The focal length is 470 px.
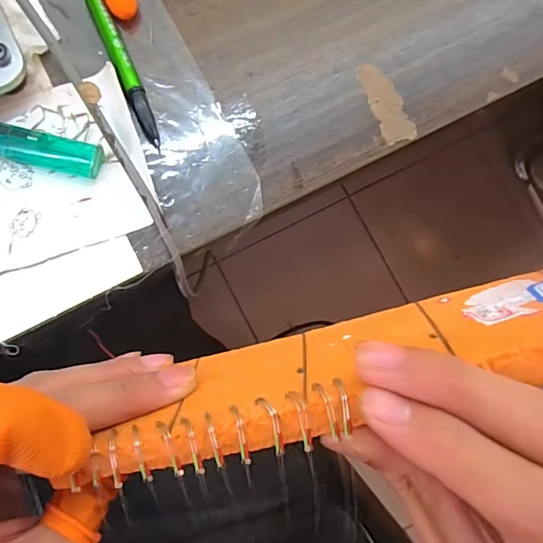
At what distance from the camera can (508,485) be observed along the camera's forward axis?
11.7cm

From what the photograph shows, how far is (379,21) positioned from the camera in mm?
294

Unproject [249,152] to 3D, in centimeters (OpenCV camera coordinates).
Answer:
(-1.3, -7.0, 27.4)

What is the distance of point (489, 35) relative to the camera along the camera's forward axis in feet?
0.99

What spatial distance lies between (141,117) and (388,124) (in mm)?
145

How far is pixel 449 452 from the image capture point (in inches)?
4.74

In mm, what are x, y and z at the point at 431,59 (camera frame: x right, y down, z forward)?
(97, -131, 295)

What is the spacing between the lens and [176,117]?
0.27 meters

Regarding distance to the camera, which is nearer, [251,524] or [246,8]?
[246,8]

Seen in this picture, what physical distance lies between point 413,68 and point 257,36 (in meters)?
0.10

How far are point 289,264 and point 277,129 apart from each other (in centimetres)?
70.2

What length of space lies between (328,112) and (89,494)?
9.14 inches

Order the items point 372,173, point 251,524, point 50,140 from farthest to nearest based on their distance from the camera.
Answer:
point 372,173, point 251,524, point 50,140

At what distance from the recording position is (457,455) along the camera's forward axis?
0.394 feet

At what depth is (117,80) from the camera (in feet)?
0.85

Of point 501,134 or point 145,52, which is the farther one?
point 501,134

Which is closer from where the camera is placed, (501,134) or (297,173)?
(297,173)

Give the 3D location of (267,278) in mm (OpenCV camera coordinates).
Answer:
(-11, 12, 965)

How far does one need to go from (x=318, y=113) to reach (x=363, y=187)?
0.72m

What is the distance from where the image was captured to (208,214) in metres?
0.27

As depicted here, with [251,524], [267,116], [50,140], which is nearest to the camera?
[50,140]

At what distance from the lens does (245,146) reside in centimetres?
27.4

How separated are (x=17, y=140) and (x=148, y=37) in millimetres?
99
